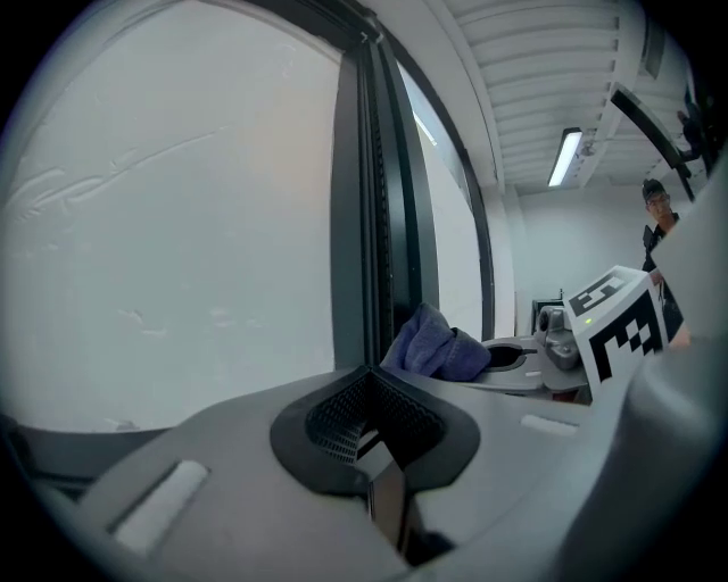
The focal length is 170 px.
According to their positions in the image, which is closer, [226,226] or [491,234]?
[226,226]

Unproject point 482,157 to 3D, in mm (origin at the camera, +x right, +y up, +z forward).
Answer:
(1393, 1559, 1517)

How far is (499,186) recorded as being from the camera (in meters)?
2.019

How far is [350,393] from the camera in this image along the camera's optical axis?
0.083 m

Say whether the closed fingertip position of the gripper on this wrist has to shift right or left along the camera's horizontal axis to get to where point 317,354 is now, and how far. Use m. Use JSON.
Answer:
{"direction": "left", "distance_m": 0.066}

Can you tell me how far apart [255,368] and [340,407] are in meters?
0.117

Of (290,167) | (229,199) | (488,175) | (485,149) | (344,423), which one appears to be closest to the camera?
(344,423)

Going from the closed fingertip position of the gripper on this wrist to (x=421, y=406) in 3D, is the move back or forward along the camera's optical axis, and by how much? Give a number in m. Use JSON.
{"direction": "back", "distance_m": 0.048}

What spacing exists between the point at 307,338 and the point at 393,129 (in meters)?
0.297

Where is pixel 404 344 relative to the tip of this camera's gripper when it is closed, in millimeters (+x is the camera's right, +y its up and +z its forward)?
(27, 1, 40)

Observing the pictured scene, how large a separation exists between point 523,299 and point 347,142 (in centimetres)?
335.8

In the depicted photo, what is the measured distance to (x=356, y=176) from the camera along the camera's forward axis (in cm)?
18.3

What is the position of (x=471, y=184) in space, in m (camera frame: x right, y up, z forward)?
(1.237, 1.212, 1.653)

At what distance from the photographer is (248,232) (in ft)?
0.464

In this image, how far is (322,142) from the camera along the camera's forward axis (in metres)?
0.203

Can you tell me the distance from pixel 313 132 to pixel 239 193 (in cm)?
15.2

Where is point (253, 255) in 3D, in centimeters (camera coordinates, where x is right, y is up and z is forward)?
(-10.8, 3.1, 14.5)

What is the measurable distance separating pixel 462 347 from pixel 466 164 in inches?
94.28

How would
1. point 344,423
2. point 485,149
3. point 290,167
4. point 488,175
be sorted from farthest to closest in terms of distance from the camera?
point 488,175, point 485,149, point 290,167, point 344,423

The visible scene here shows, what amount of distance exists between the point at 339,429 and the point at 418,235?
0.192 meters

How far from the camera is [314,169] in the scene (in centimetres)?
19.6

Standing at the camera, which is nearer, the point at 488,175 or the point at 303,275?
the point at 303,275

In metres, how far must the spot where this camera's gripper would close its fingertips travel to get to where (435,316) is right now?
0.076

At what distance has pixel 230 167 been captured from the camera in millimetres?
121

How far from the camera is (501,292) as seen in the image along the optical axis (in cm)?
204.0

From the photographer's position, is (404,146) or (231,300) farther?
(404,146)

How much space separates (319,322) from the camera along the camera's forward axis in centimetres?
19.8
